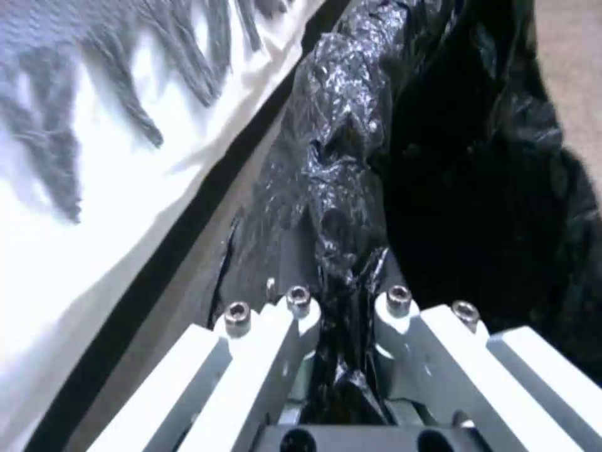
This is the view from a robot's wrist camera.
1. What is the depth value of the black liner bag located at (338, 189)?
4.2 inches
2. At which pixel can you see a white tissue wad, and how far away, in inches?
Not visible
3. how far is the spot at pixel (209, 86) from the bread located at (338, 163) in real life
Not visible
4. From where the camera stands, is the spot at pixel (101, 51) or the spot at pixel (210, 75) closer?
The spot at pixel (101, 51)
